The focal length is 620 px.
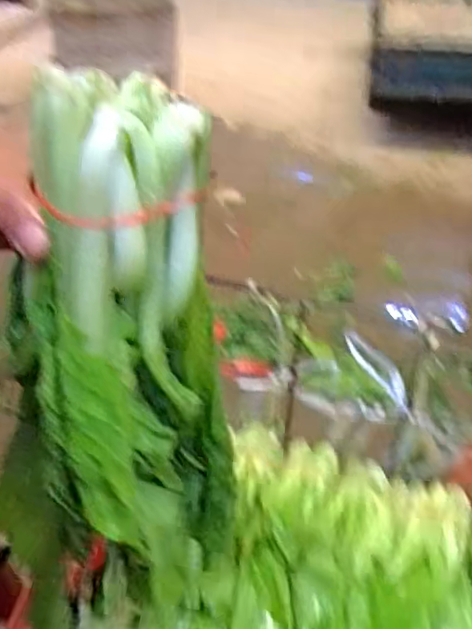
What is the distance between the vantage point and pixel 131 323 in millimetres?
286

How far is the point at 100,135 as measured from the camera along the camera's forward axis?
0.24 m

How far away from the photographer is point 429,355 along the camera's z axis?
214.1cm

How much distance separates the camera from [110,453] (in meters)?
0.28

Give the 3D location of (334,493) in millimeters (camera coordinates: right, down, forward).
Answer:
(130, 235, 835)

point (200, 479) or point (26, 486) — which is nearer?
point (200, 479)

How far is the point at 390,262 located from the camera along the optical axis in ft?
7.99

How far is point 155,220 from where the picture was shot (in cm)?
26.2

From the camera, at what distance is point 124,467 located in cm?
27.9

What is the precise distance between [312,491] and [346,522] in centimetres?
5.6

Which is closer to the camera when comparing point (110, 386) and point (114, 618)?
point (110, 386)

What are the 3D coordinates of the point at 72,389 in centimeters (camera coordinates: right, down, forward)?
(-7.2, 3.3, 27.6)

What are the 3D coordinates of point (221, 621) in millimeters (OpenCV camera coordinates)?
(-15, 322, 674)

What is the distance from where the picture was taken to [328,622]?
0.67 meters

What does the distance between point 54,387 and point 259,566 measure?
1.645ft

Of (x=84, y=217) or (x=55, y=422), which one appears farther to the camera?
(x=55, y=422)

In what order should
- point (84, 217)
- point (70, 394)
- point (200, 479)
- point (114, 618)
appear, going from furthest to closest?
point (114, 618) > point (200, 479) > point (70, 394) > point (84, 217)

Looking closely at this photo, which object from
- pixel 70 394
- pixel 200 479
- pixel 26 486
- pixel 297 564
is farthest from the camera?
pixel 297 564

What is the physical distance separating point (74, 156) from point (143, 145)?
28mm

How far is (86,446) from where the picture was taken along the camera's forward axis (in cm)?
28.2

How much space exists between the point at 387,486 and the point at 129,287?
0.67 metres

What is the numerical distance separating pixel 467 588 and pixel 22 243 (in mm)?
711

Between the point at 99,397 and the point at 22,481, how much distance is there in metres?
0.18
